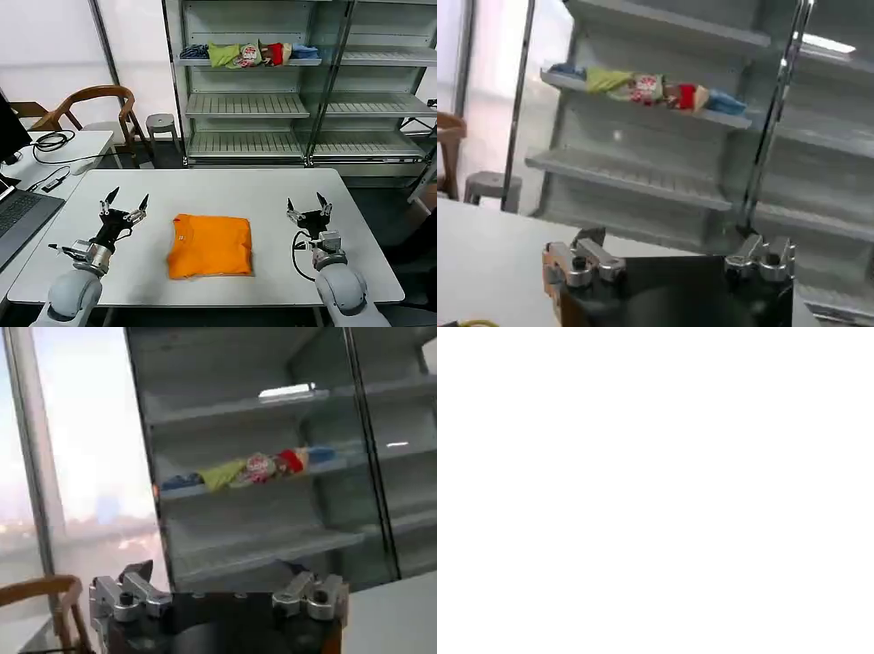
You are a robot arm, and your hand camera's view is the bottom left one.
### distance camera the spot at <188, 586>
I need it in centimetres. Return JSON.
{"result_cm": 157.6}

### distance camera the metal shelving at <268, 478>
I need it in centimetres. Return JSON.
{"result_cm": 130.5}

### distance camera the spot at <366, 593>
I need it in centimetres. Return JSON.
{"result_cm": 60.9}

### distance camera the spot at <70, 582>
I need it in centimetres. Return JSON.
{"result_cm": 144.8}

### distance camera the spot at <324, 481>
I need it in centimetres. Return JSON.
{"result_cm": 170.3}

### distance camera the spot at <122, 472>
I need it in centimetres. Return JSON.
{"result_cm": 175.2}

